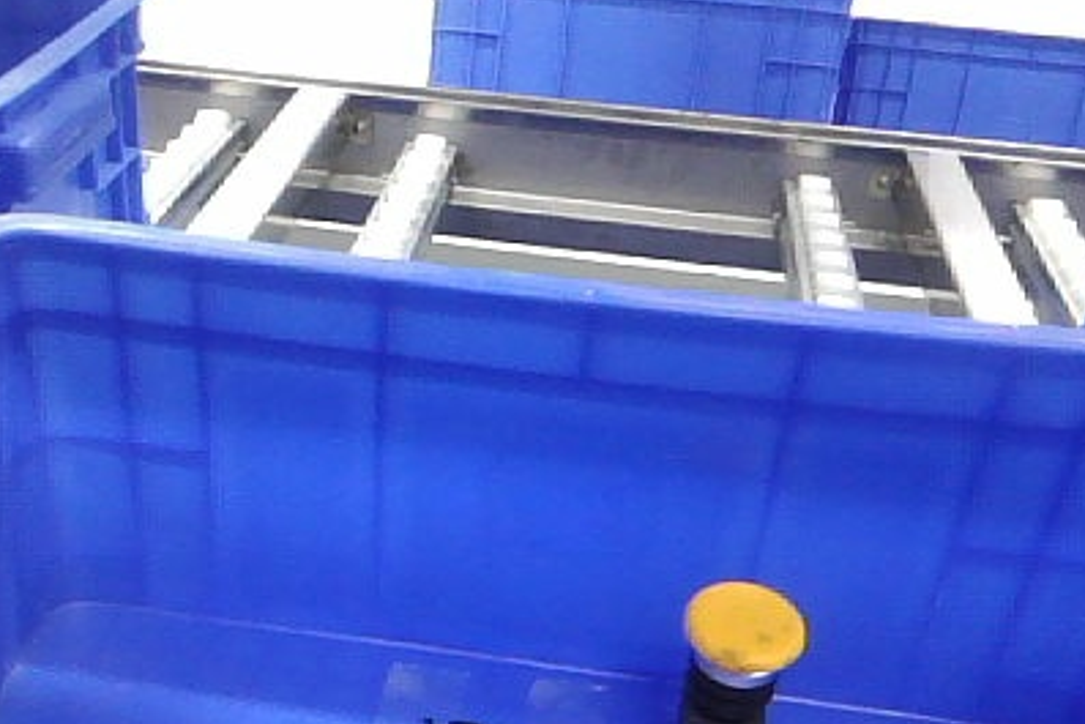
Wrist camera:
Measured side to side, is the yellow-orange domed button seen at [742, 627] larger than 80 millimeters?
nope

